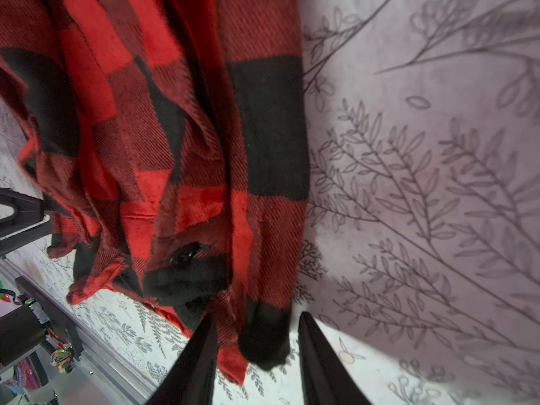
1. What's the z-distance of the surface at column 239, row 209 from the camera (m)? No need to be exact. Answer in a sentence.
The camera sees the surface at column 239, row 209 at a depth of 0.09 m.
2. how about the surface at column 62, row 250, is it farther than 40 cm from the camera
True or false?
false
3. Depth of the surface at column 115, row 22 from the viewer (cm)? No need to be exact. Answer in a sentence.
The estimated depth of the surface at column 115, row 22 from the camera is 7 cm.
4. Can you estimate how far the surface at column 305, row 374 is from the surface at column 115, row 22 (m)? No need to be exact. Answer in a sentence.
The distance from the surface at column 115, row 22 to the surface at column 305, row 374 is 0.13 m.
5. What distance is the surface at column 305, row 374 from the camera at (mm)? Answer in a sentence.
The surface at column 305, row 374 sits 84 mm from the camera.
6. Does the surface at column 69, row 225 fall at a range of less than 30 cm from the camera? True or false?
true
